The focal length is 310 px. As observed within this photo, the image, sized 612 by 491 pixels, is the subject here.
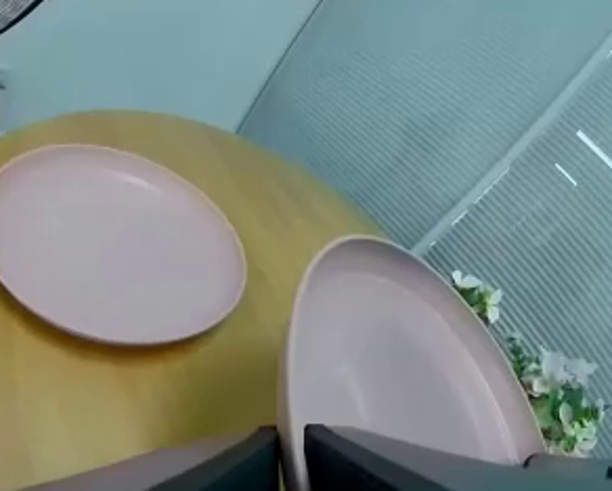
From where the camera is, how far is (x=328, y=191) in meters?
0.82

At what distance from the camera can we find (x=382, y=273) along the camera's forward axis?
7.81 inches

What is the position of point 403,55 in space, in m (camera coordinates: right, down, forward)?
(0.378, -0.738, 1.126)

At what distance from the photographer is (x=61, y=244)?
22.8cm

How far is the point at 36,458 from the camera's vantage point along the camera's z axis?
0.401ft

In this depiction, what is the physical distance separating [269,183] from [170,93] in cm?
105.6

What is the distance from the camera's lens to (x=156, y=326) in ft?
0.76

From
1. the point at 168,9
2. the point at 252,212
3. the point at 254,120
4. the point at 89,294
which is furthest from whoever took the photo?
the point at 254,120

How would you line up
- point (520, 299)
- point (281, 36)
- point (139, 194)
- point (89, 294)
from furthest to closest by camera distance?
1. point (281, 36)
2. point (520, 299)
3. point (139, 194)
4. point (89, 294)

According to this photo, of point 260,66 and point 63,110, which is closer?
point 63,110

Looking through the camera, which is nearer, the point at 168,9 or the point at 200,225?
the point at 200,225

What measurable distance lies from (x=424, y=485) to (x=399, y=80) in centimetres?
132.5

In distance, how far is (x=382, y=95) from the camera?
118.1 centimetres

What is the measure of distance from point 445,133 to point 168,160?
961 millimetres

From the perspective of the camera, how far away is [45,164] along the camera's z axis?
25.0cm

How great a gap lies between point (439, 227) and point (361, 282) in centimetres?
99.8

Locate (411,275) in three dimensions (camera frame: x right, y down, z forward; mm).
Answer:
(72, 20, 211)

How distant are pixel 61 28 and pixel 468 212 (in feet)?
5.34

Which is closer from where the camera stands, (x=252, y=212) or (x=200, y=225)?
(x=200, y=225)

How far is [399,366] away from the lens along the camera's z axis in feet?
0.55

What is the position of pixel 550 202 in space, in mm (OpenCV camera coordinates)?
(773, -150, 877)

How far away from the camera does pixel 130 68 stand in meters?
1.15

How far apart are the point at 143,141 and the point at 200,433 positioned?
0.43 metres
